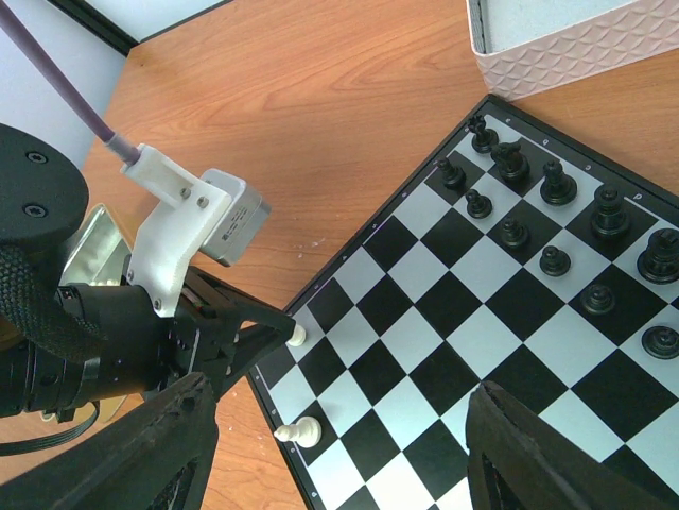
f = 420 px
Estimate depth: the point at (122, 38).
(A) 30.4 in
(B) 15.1 in
(C) 61.2 in
(D) 123.0 in
A
So how far away from us is the point at (80, 191) in this picture?
(A) 5.5 in
(B) 10.3 in
A
Estimate the camera's range to the point at (318, 202).
(A) 14.6 in
(B) 7.6 in
A
Determine whether the point at (367, 378) is positioned farther from the camera than the point at (140, 411).
(A) Yes
(B) No
A
Which is the more distant of the point at (455, 437) and the point at (468, 185)?
(A) the point at (455, 437)
(B) the point at (468, 185)
B
Estimate the distance that separates the point at (455, 437) and the point at (468, 185).
(A) 3.1 in
(B) 24.4 in
(C) 6.2 in
(D) 12.3 in
C
